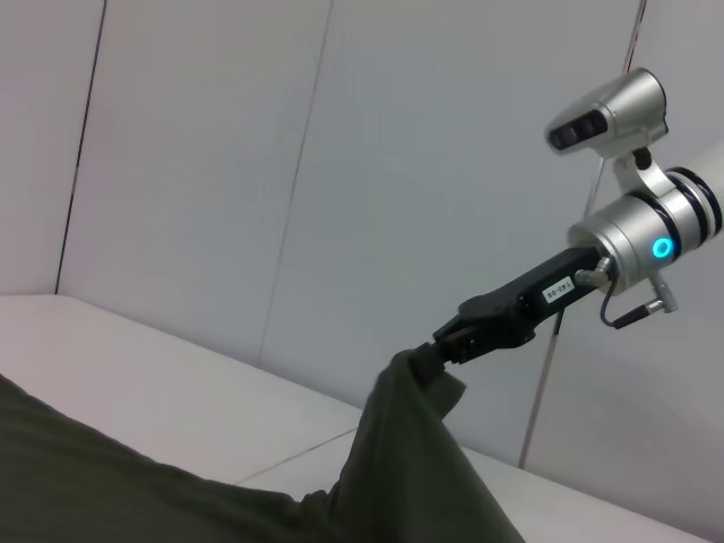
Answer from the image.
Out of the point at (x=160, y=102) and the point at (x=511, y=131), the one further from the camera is the point at (x=160, y=102).
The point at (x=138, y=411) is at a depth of 70 centimetres.
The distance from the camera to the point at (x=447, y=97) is 83 centimetres.
